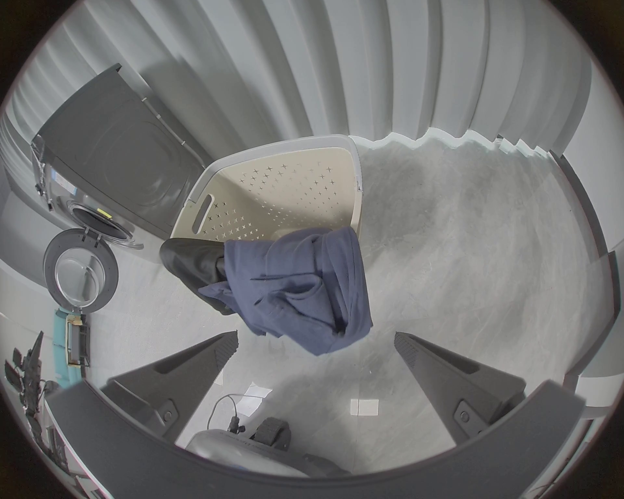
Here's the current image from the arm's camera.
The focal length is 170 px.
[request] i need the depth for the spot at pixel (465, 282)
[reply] approximately 40.6 cm
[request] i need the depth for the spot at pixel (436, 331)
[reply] approximately 38.6 cm
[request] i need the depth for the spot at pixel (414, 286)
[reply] approximately 45.4 cm
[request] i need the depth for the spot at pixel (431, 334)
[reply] approximately 38.7 cm
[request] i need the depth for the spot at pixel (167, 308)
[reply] approximately 70.1 cm
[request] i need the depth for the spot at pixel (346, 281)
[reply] approximately 15.4 cm
